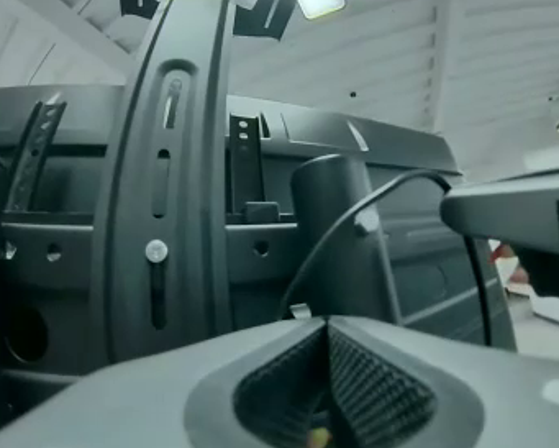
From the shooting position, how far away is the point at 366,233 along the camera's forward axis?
12.0 centimetres

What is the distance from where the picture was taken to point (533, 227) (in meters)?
0.073

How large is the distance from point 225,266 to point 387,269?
91 millimetres

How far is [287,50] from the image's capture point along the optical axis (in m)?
1.449

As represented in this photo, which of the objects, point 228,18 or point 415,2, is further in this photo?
point 415,2

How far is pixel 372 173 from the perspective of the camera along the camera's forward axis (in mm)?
343

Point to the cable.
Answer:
[349, 215]

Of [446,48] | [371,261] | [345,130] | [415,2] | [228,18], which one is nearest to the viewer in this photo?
[371,261]

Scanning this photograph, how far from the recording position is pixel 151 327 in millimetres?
124

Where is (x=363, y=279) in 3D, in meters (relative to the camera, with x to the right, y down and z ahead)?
(0.041, 0.028, 0.117)

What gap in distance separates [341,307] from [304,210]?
5.6 cm

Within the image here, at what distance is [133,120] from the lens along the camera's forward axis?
14.8cm

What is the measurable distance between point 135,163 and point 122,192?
0.020 m

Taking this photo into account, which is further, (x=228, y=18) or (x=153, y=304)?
(x=228, y=18)

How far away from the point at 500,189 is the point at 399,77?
7.285 feet

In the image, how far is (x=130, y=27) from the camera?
112.3 centimetres

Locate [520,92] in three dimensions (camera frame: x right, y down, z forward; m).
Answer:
(2.560, -1.370, 1.673)

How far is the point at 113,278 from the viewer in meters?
0.125
